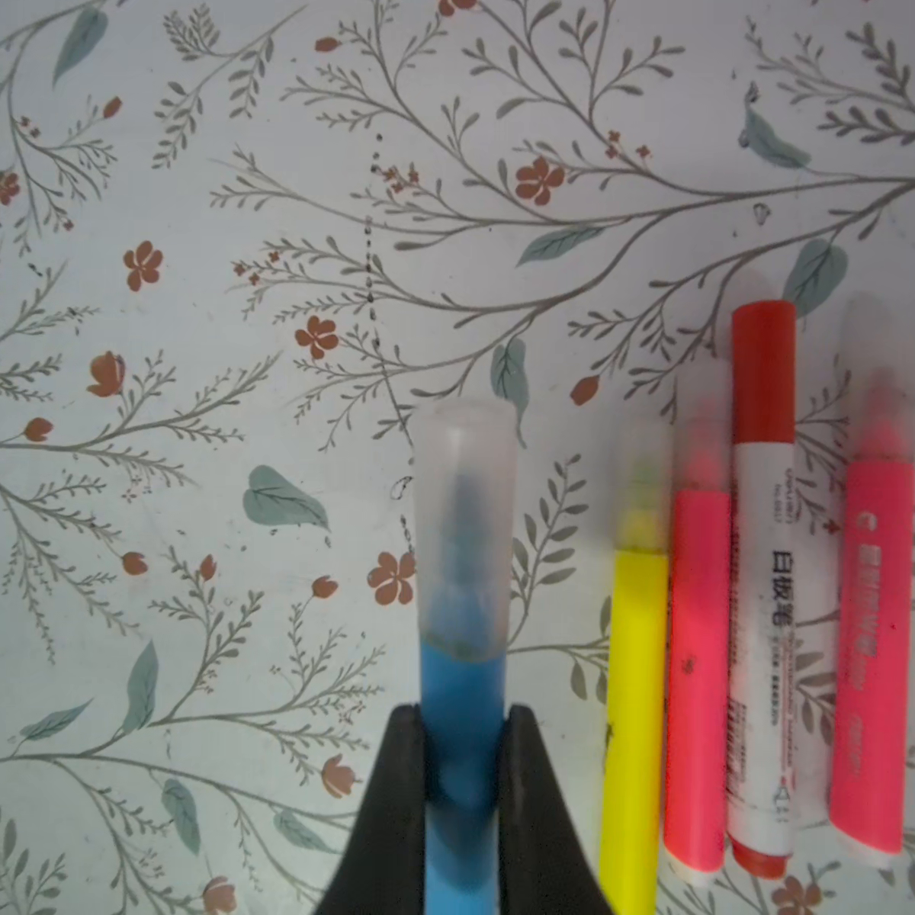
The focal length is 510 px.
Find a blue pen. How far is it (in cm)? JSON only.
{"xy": [462, 621], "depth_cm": 7.4}
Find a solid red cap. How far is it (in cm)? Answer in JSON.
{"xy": [767, 319], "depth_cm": 14.4}
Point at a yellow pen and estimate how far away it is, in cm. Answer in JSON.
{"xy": [640, 573], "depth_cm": 14.5}
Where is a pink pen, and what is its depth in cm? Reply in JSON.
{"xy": [868, 757], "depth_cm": 13.2}
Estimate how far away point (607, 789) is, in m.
0.145
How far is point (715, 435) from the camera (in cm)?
14.6
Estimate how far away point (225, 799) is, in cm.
16.6
